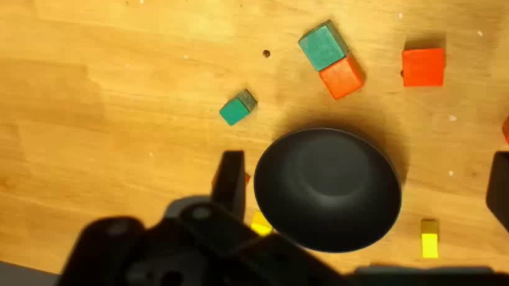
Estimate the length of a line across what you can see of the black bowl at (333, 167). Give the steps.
Actual size ~ 17.6 cm
Edge pixels: (261, 157), (394, 223)
Size in the image = sqrt((394 - 261)**2 + (223 - 157)**2) = 148 px
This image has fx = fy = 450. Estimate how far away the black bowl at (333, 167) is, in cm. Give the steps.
Distance from the camera = focal length * actual size / size in the image = 450 * 17.6 / 148 = 53.5 cm
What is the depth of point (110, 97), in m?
0.618
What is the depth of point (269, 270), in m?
0.086
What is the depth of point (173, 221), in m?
0.115
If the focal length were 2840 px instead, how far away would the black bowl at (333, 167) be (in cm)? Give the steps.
Distance from the camera = focal length * actual size / size in the image = 2840 * 17.6 / 148 = 337.7 cm
